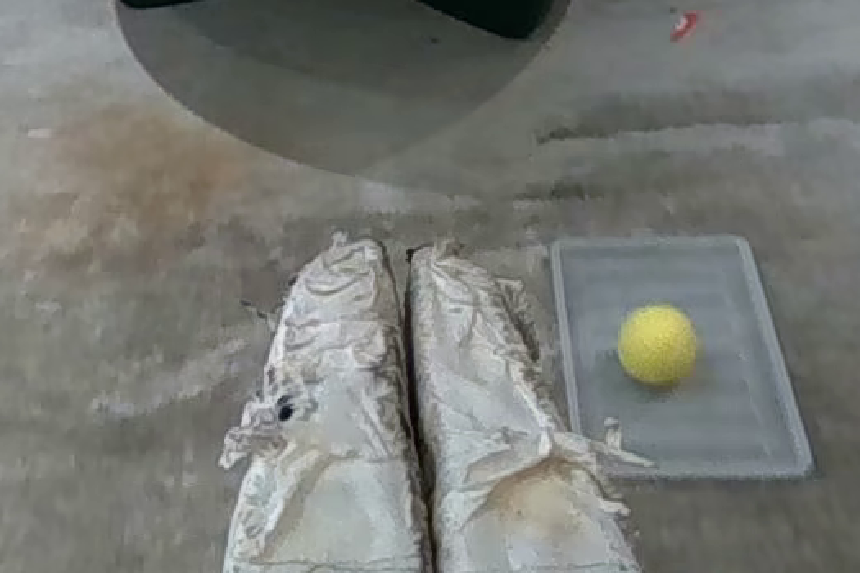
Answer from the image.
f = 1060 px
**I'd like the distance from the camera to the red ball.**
I can't answer that: there isn't a red ball in the photo.

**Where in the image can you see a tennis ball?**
(657, 346)

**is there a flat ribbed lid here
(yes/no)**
yes

